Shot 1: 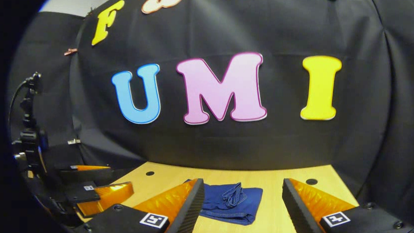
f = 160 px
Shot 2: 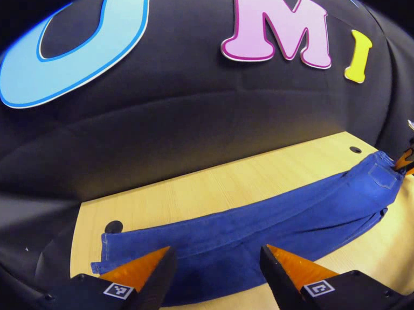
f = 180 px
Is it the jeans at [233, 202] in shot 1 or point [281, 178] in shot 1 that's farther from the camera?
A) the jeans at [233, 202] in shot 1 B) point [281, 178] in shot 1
B
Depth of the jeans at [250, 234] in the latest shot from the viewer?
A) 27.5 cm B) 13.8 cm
A
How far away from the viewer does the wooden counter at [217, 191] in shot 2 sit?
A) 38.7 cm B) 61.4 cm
A
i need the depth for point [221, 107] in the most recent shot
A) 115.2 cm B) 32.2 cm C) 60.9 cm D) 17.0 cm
B
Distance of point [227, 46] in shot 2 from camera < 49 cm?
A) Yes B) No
A
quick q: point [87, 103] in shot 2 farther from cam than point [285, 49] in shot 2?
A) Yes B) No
B
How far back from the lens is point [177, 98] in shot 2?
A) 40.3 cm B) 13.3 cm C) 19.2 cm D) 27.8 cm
D
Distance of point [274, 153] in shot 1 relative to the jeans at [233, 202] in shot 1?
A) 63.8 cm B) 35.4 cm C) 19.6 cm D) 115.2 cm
B
